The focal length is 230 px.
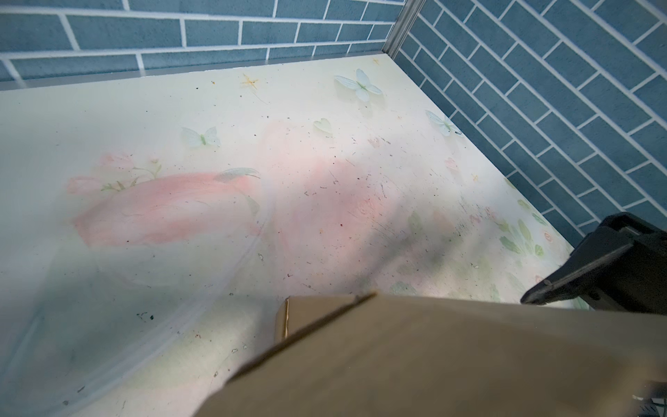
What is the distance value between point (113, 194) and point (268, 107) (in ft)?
0.777

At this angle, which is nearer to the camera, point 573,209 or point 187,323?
point 187,323

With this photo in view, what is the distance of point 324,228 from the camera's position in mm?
311

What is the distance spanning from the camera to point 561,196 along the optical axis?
58.0 centimetres

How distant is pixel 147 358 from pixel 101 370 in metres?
0.029

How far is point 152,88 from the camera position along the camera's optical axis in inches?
12.22

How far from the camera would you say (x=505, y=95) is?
0.575 meters

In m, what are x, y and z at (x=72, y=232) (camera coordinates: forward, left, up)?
(0.210, 0.226, -0.003)

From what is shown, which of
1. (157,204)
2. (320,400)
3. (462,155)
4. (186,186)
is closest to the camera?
(320,400)

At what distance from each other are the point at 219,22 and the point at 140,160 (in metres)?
0.247

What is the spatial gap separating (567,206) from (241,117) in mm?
771

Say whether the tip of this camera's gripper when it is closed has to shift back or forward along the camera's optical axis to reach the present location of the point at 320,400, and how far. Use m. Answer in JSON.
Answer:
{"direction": "back", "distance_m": 0.029}

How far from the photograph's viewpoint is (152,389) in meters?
0.183

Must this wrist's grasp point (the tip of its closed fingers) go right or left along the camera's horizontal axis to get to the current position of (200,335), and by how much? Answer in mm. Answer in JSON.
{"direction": "left", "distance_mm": 110}

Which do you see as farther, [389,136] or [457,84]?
[457,84]

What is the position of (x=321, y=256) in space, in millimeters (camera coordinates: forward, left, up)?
(290, 4, -34)

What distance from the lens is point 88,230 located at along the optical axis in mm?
215

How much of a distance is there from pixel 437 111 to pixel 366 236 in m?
0.468

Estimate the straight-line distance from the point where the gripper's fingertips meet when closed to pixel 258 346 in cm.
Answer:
15.4

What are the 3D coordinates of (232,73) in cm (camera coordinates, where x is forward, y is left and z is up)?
(38.0, 15.0, 23.4)

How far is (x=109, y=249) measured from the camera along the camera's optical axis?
8.43 inches

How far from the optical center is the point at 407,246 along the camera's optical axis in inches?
13.81

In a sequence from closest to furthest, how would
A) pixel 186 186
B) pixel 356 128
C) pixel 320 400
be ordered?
1. pixel 320 400
2. pixel 186 186
3. pixel 356 128

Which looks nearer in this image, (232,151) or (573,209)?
(232,151)

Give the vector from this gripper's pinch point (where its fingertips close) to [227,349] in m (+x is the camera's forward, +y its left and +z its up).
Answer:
(0.118, 0.088, -0.052)

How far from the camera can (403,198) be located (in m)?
0.397

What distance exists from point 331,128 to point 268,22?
204 mm
